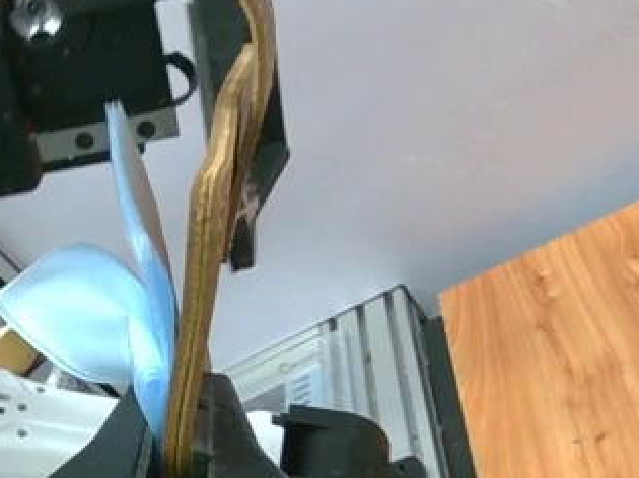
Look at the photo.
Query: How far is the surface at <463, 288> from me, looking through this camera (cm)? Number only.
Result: 77.9
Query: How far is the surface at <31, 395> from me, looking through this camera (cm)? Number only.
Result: 50.4
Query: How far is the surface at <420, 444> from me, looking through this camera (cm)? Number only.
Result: 66.8
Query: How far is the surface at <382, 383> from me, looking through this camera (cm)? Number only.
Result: 74.3
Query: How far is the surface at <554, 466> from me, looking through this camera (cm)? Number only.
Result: 59.1
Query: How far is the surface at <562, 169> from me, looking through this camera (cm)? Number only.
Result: 76.3
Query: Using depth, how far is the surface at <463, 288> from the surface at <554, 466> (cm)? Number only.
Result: 21.9
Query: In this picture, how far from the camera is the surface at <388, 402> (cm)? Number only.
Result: 72.3
